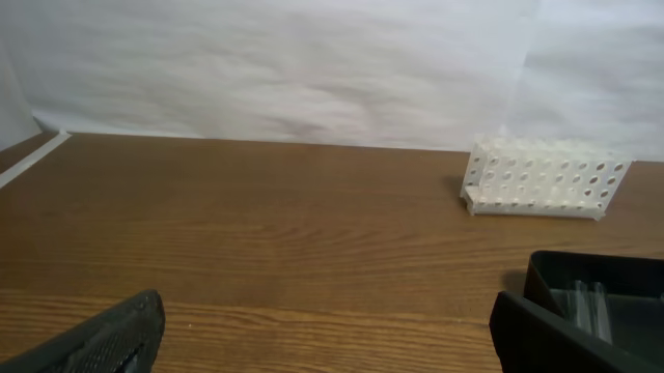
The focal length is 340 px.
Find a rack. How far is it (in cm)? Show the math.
Position in the image: (545, 177)
Edge pixels: (465, 174), (621, 181)
Apparent size = √((621 - 465)² + (181 - 174)²) = 156 px
Actual size ≈ 19.4 cm
Depth = focal length · actual size / apparent size = 340 · 19.4 / 156 = 42.3 cm
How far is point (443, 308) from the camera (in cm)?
31.6
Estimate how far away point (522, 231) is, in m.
0.42
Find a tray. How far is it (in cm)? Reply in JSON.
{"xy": [635, 323], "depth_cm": 30.5}
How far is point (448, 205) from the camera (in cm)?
47.1
